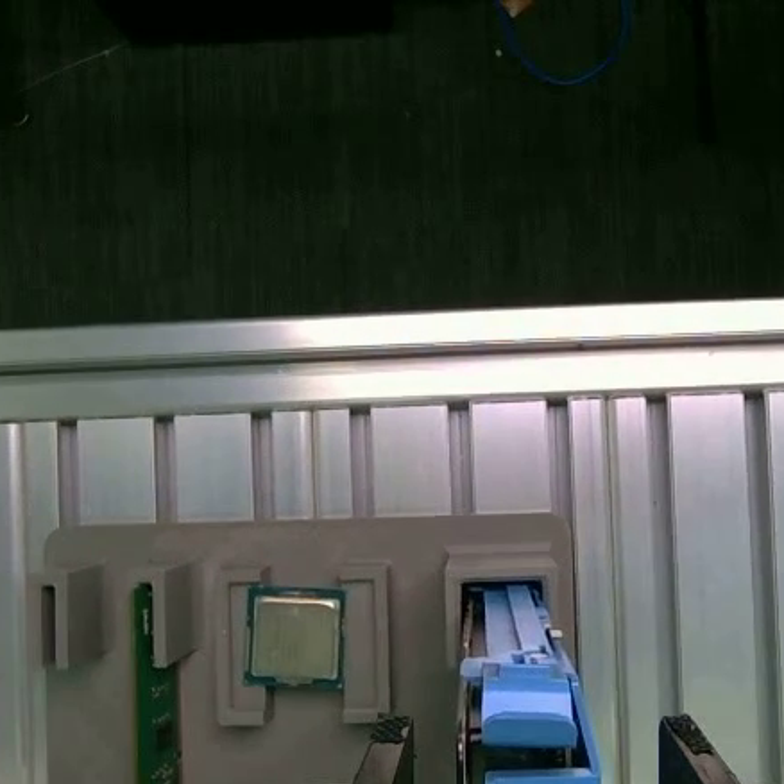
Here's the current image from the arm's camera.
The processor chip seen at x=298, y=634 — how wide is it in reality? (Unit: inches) 1.4 in
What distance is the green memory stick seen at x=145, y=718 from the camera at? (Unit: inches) 9.8 in
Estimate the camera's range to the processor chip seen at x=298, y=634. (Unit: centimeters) 25.9 cm
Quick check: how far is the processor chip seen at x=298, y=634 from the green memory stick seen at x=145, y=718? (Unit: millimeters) 59 mm
